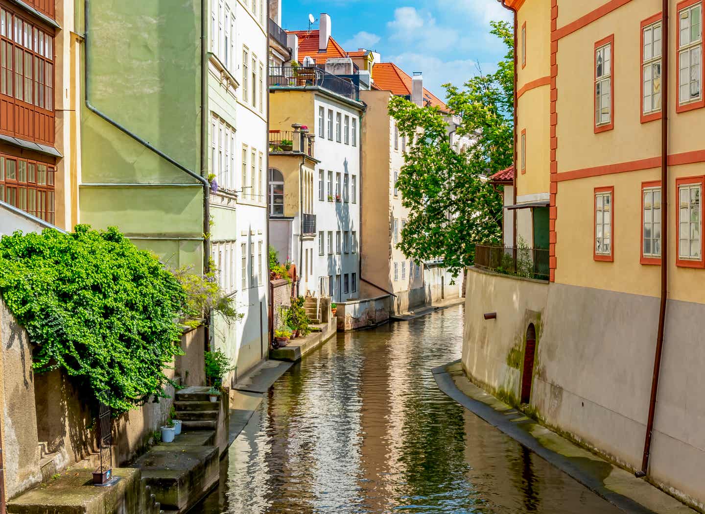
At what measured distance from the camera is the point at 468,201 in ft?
164

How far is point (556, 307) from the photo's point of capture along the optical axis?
2439 centimetres

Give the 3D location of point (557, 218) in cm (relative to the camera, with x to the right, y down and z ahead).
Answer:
(487, -92, 2422)

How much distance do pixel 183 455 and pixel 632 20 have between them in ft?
38.6

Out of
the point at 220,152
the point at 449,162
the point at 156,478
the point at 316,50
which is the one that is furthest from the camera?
the point at 316,50

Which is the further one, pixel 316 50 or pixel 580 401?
pixel 316 50

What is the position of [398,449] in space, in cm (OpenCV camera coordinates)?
(101, 421, 2236)

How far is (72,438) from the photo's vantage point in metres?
14.5

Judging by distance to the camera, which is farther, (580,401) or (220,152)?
(220,152)

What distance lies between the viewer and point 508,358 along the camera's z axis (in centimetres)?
2834

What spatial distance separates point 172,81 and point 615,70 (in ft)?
36.2

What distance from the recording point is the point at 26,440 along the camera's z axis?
12.5 meters

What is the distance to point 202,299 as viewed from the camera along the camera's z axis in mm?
23516

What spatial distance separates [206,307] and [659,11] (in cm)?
1208

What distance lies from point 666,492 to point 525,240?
55.7ft

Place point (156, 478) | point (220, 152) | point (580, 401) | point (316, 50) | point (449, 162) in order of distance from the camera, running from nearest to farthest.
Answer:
point (156, 478)
point (580, 401)
point (220, 152)
point (449, 162)
point (316, 50)

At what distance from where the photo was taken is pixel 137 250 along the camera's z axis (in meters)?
16.4

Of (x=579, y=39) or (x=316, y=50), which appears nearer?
(x=579, y=39)

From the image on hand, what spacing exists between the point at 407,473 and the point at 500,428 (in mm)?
5268

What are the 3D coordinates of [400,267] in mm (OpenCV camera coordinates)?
(3133, 700, 66312)

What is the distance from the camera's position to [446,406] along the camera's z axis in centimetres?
2841

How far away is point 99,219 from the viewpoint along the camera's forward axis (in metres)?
25.4

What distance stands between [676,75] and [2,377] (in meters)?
12.3
